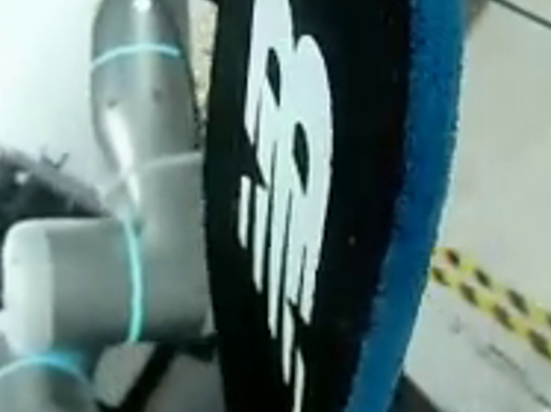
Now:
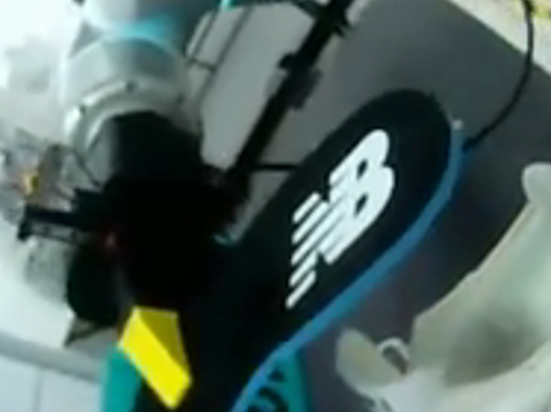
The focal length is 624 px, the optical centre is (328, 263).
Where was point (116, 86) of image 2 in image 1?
out of view
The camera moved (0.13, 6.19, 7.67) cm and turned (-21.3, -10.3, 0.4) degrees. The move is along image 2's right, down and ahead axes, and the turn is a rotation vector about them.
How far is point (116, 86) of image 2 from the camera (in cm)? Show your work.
Same point in image 1: out of view, so can't triangulate
Estimated depth ≈ 36.5 cm
